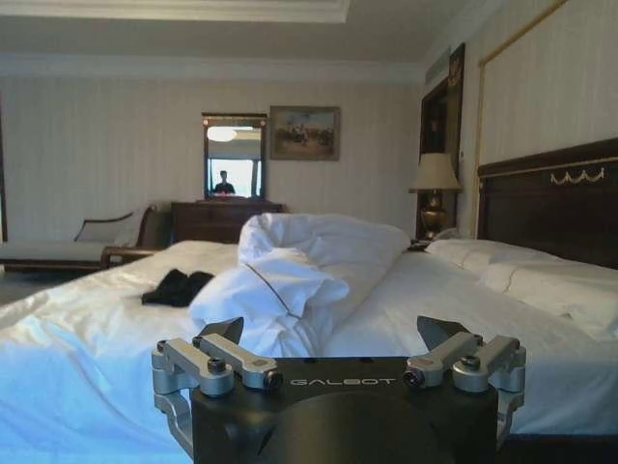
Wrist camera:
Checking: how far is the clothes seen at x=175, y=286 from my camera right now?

It's 117.8 cm away.

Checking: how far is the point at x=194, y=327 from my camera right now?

It's 91.9 cm away.

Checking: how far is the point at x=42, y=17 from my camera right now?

It's 336.2 cm away.

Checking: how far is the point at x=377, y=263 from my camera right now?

It's 154.3 cm away.

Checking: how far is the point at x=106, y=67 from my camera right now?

It's 431.1 cm away.

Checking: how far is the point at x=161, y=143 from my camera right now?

It's 440.3 cm away.

